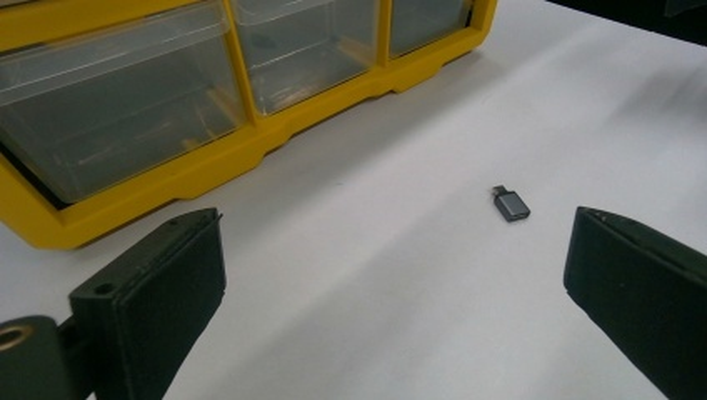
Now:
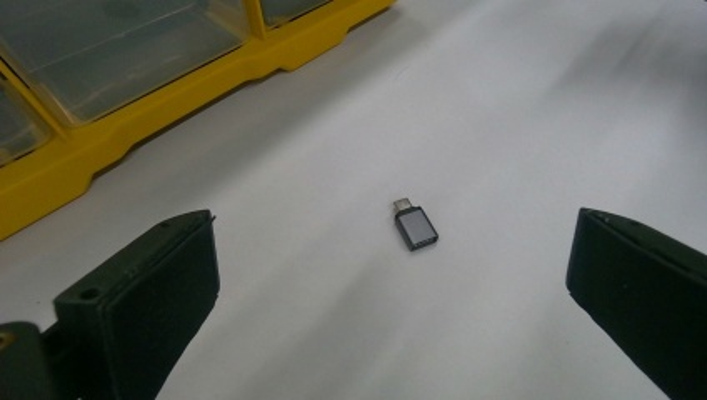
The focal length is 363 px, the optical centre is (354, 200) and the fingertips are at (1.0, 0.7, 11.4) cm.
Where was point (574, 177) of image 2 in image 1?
[634, 182]
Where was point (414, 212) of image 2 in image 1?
[510, 194]
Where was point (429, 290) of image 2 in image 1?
[525, 248]
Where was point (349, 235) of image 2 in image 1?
[459, 208]
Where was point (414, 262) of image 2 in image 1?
[511, 229]
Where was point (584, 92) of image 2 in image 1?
[638, 121]
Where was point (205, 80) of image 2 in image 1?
[344, 93]
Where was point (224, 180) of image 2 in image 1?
[356, 166]
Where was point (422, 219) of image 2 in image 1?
[517, 199]
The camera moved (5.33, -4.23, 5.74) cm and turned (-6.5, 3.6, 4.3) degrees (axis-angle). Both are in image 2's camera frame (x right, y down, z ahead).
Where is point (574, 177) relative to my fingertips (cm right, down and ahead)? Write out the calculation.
Same point in image 1: (634, 182)
Lens distortion: small
Corrected for the turn = (634, 182) rotated by (6.5, -3.6, -4.3) degrees = (600, 122)
Parallax in y = 122 - 177 = -55 px
Pixels from centre = 122 - 200 = -78 px
Depth = (focal length × move down - pixels from centre × move ahead) / parallax = (363 × (-4.23) - (-78) × 5.74) / (-55) = (-1535.49 - (-447.72)) / (-55) = -1087.77 / (-55) = 19.8 cm
Right of the camera = (x - centre x) × depth / focal length = (574 - 354) × 19.8 / 363 = 12.0 cm
Down from the camera = (y - centre y) × depth / focal length = (177 - 200) × 19.8 / 363 = -1.3 cm
From the fingertips = (right, down, depth) - fingertips = (12.0, -1.3, 19.8) - (1.0, 0.7, 11.4) = (11.0, -2.0, 8.4) cm
If I closed now, would that point be between the fingertips? no
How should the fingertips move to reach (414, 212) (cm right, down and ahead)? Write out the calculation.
Same point in image 1: (510, 194)
Lens distortion: small
Corrected for the turn = (510, 194) rotated by (6.5, -3.6, -4.3) degrees = (483, 143)
Parallax in x = 483 - 414 = 69 px
Pixels from centre = 483 - 354 = 129 px
Depth = (focal length × move right - pixels from centre × move ahead) / parallax = (363 × 5.33 - 129 × 5.74) / 69 = (1934.79 - 740.46) / 69 = 1194.33 / 69 = 17.3 cm
Right of the camera = (x - centre x) × depth / focal length = (414 - 354) × 17.3 / 363 = 2.9 cm
Down from the camera = (y - centre y) × depth / focal length = (212 - 200) × 17.3 / 363 = 0.6 cm
From the fingertips = (right, down, depth) - fingertips = (2.9, 0.6, 17.3) - (1.0, 0.7, 11.4) = (1.9, -0.1, 5.9) cm
If I closed now, would that point be between the fingertips? no
